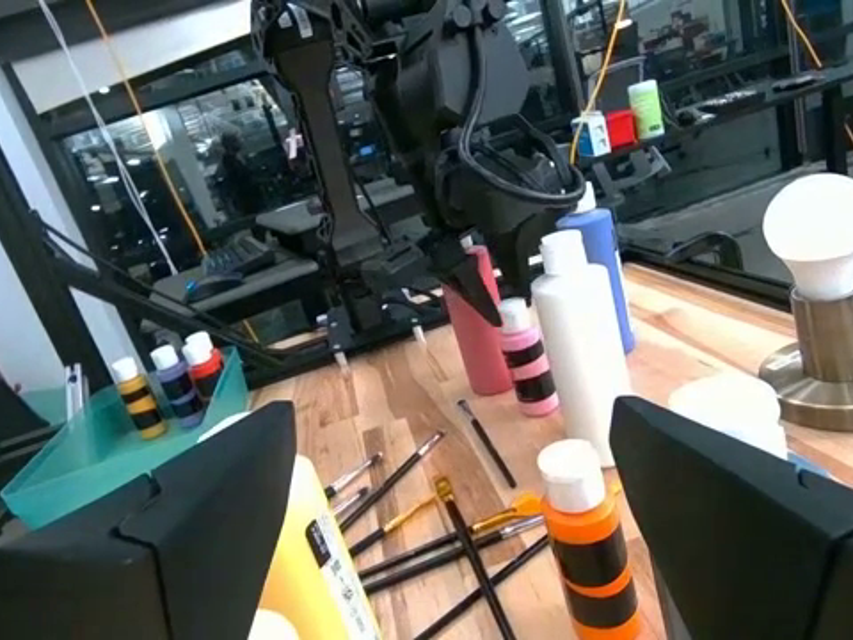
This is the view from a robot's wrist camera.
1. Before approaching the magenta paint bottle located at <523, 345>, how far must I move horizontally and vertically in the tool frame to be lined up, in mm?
right by 80, then down by 128
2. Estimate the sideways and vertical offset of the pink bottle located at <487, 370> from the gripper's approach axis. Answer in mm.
right by 61, then down by 179
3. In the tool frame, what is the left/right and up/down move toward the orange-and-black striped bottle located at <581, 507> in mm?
right by 63, then down by 107
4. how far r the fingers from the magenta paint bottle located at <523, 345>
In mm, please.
369
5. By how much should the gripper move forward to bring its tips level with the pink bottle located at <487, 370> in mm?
398
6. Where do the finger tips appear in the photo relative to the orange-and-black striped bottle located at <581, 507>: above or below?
above
